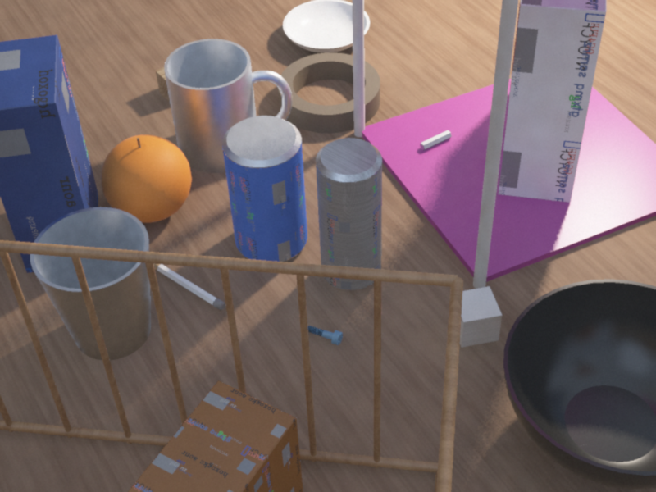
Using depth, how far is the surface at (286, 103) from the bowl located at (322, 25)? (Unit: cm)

It's about 21.3 centimetres.

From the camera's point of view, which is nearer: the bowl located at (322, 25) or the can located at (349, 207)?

The can sits closer.

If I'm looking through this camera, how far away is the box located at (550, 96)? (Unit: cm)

Looks like 88.0 centimetres.

